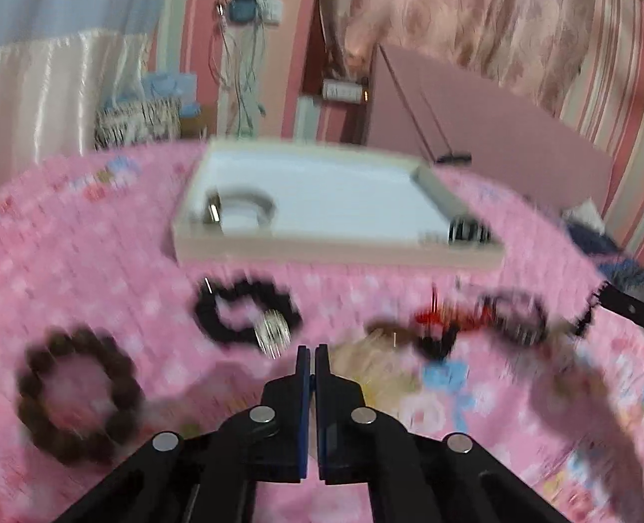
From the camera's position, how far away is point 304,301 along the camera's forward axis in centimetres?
22.7

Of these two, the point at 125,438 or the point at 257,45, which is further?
the point at 257,45

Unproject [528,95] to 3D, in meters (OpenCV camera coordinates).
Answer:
(1.010, -0.829, 1.092)

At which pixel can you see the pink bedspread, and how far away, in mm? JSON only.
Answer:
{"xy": [63, 271], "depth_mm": 194}

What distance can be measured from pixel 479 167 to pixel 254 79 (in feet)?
3.164

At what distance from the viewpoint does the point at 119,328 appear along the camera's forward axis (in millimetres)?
172

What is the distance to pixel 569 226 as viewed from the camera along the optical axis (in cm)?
113.0

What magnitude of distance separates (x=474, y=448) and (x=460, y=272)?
0.259m

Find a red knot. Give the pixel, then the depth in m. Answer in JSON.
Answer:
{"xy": [432, 318], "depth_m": 0.226}

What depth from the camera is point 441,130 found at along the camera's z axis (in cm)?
105.4

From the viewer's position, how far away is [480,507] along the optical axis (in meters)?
0.041

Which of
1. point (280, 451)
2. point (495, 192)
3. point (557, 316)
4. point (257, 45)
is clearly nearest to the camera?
point (280, 451)

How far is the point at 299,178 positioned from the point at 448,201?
0.667ft

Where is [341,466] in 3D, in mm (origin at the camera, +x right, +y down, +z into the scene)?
(5, 48, 61)

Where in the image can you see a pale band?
[241,200]

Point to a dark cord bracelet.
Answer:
(517, 318)

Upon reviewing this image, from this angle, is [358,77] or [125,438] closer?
[125,438]

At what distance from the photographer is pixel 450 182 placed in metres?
0.487

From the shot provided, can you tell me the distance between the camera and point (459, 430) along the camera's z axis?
156 millimetres

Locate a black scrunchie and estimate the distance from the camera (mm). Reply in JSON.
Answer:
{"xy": [221, 320], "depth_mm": 196}

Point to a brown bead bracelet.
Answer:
[77, 400]

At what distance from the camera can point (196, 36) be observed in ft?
2.550

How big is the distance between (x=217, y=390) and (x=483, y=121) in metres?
1.354
